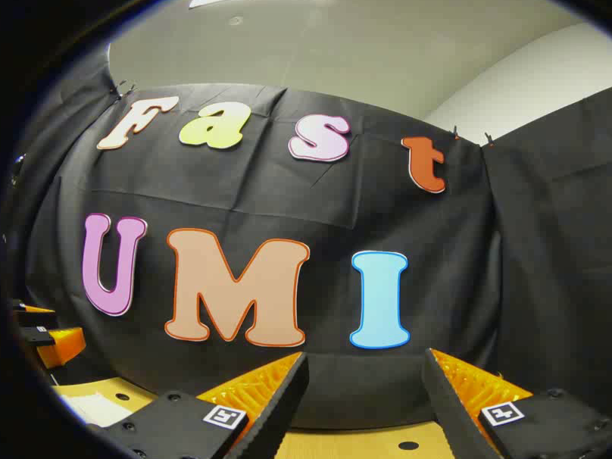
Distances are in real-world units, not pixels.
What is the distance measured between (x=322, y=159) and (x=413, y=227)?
358 mm

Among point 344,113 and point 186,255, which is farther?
point 344,113

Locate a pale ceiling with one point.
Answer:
(364, 39)

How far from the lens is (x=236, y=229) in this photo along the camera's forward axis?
0.589 metres

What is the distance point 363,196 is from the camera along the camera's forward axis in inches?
26.23

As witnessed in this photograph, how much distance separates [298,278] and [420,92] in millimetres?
1839

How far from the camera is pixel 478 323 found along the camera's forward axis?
58.2cm

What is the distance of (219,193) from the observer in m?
0.614

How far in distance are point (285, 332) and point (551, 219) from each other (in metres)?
0.930

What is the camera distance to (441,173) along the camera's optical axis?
2.493 feet

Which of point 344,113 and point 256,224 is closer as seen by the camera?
point 256,224

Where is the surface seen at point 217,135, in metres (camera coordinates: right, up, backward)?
(-0.291, 0.325, -0.669)

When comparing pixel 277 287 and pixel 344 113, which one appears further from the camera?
pixel 344 113

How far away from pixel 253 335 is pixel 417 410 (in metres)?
0.541

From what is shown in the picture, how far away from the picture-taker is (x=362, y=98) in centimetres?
167.8

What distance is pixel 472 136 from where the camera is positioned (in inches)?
42.76

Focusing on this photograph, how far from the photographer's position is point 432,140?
2.645 ft

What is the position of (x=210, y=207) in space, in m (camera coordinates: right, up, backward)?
(-0.253, 0.068, -0.599)
